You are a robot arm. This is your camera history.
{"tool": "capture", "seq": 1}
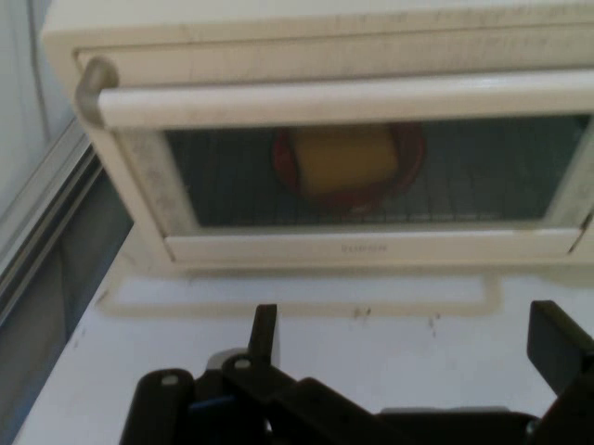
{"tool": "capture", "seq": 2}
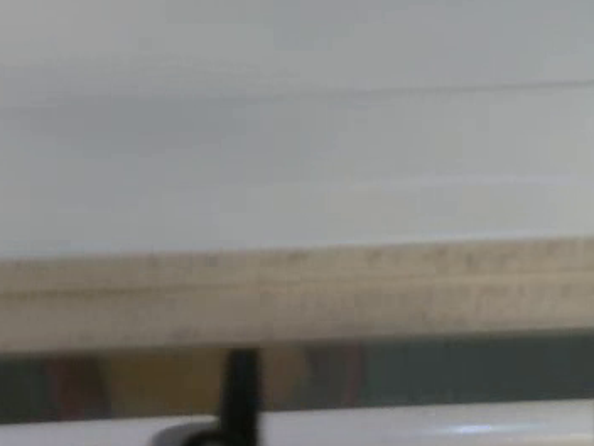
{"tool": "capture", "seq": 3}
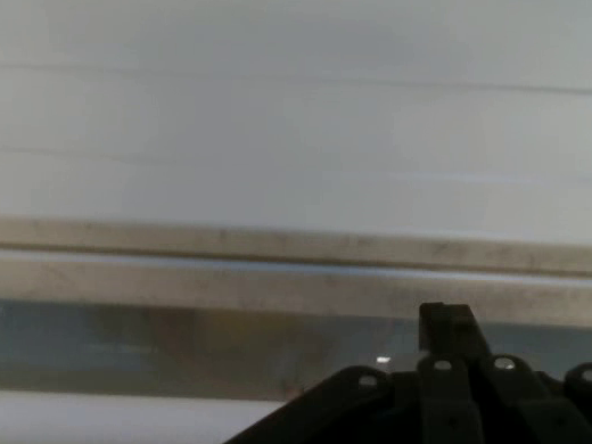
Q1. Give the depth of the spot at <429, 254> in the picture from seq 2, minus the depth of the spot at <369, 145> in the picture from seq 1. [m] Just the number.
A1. -0.197

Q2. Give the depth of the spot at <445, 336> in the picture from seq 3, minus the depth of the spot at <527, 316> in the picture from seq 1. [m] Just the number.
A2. -0.400

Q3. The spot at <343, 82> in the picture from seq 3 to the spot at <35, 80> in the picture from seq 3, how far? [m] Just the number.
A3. 0.093

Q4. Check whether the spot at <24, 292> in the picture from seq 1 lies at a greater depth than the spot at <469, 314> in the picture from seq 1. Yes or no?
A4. yes

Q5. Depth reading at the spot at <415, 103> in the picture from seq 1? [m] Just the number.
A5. 0.360

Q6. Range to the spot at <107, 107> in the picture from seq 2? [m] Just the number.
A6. 0.306

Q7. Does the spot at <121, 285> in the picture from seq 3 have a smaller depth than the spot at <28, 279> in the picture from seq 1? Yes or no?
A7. yes

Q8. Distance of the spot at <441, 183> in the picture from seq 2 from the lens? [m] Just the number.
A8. 0.292

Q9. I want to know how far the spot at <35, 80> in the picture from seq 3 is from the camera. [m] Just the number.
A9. 0.214

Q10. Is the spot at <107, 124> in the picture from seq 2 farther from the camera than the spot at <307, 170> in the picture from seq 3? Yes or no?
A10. yes

